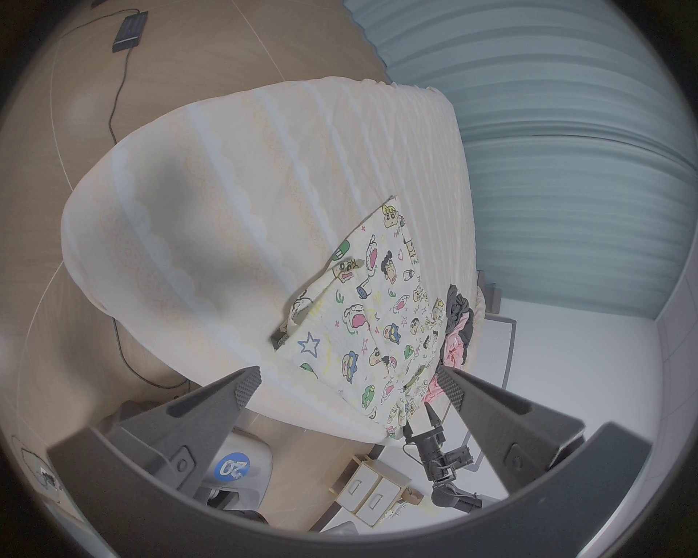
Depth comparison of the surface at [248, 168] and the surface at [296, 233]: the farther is the surface at [296, 233].
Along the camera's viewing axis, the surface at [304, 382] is 209 millimeters out.
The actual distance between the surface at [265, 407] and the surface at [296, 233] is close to 200 millimeters.
